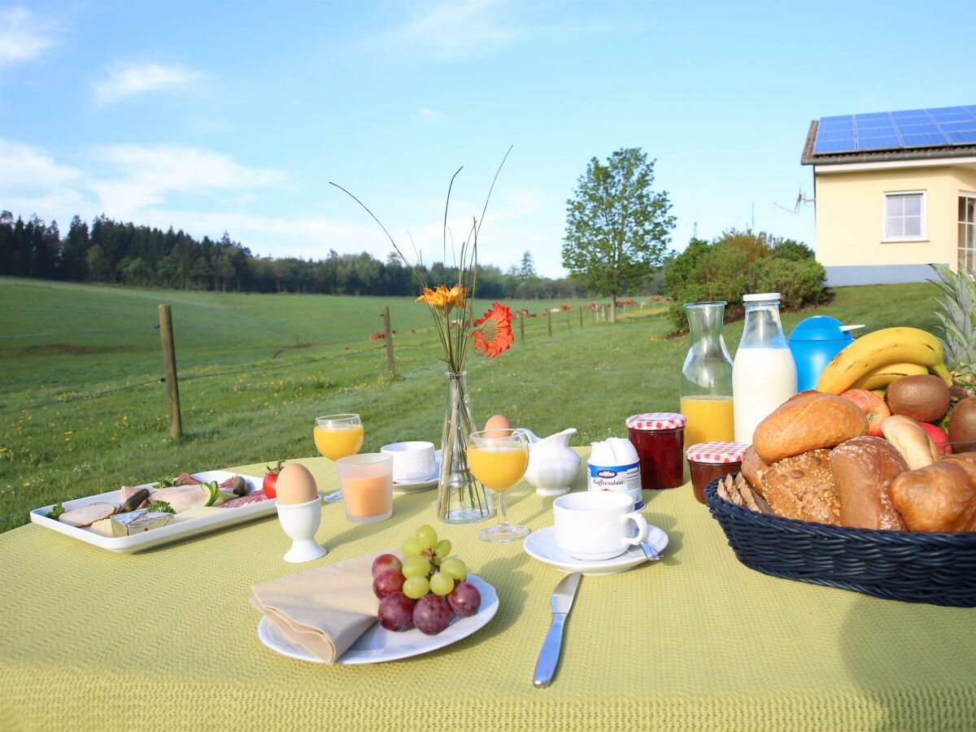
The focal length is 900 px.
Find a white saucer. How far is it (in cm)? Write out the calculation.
Position in the image: (589, 567)
Edge pixels: (526, 552), (663, 551)
Size in the image = √((663 - 526)² + (552 - 551)²) = 137 px
Physical size ≈ 13.9 cm
Distance = focal length × physical size / size in the image = 900 × 13.9 / 137 = 91.3 cm
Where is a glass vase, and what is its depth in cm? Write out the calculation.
Position in the image: (455, 460)
Edge pixels: (453, 371), (463, 521)
Size in the image = √((463 - 453)² + (521 - 371)²) = 150 px
Physical size ≈ 19.5 cm
Distance = focal length × physical size / size in the image = 900 × 19.5 / 150 = 117.0 cm
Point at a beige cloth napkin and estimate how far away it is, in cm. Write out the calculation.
Position in the image: (323, 605)
Edge pixels: (267, 616), (374, 595)
Size in the image = √((374 - 267)² + (616 - 595)²) = 109 px
Physical size ≈ 9.7 cm
Distance = focal length × physical size / size in the image = 900 × 9.7 / 109 = 80.1 cm
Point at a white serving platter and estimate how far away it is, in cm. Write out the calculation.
Position in the image: (165, 531)
Edge pixels: (32, 521), (276, 503)
Size in the image = √((276 - 32)² + (521 - 503)²) = 245 px
Physical size ≈ 29.4 cm
Distance = focal length × physical size / size in the image = 900 × 29.4 / 245 = 108.0 cm
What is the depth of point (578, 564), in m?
0.900
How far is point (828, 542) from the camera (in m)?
0.818
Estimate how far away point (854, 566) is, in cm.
82.1
